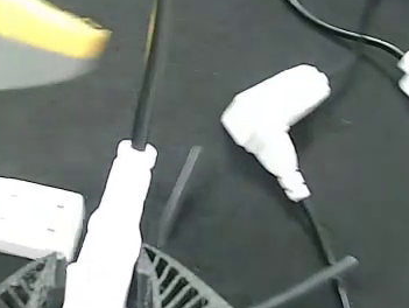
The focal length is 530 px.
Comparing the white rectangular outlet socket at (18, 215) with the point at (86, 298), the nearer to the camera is the point at (86, 298).
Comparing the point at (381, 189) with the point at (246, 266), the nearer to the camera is the point at (246, 266).
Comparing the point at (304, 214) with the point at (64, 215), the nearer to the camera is the point at (64, 215).
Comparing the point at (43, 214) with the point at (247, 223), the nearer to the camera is the point at (43, 214).
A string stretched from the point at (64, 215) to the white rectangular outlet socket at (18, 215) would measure 0.020 m.
